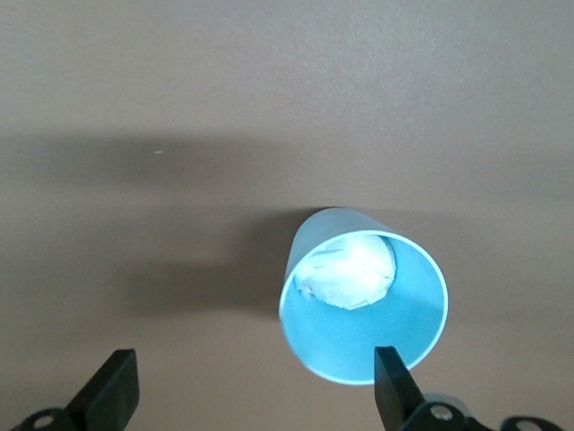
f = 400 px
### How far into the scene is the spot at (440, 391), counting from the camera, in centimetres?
approximately 29.7 centimetres

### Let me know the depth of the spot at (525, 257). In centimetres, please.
approximately 26.9 centimetres

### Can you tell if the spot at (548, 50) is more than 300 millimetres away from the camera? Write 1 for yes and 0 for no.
0

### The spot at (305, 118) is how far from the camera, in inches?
approximately 9.4 inches

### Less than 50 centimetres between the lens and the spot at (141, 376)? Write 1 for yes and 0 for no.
1

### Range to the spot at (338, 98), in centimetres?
approximately 23.7 centimetres

